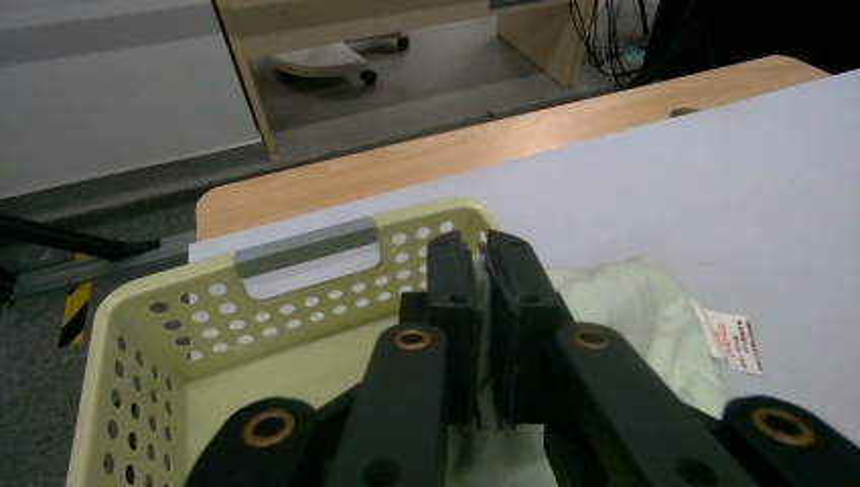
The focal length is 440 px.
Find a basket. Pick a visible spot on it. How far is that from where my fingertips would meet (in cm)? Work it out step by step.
Where the fingertips would meet: pixel (468, 272), depth: about 11.4 cm
Basket: pixel (201, 350), depth: about 26.3 cm
Forward = object depth - fingertip depth = 26.3 - 11.4 = 14.9 cm
Right of the fingertips: about -14.7 cm
Down from the fingertips: about 5.6 cm
Distance = sqrt(forward^2 + right^2 + down^2) = sqrt(14.9^2 + (-14.7)^2 + 5.6^2) = 21.7 cm
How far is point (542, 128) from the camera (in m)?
0.501
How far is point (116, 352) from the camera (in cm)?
21.2
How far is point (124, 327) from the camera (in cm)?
22.5
